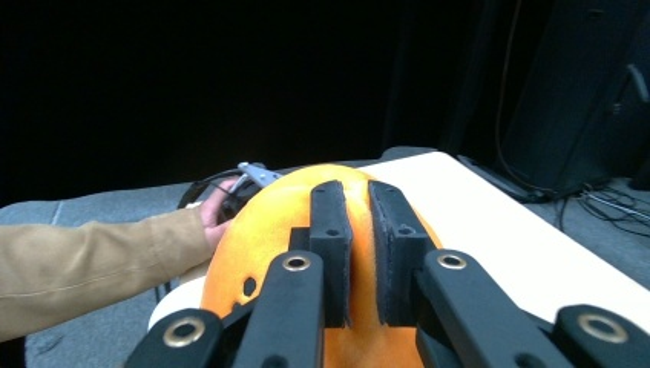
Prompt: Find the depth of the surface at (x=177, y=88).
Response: Roughly 1.27 metres from the viewpoint.

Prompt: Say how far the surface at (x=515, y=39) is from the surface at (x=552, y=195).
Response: 0.78 metres

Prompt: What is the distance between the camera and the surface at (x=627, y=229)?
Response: Maybe 1.59 metres.

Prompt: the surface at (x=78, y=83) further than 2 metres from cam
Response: no

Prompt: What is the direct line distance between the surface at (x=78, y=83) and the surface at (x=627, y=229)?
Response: 2.43 metres or so.

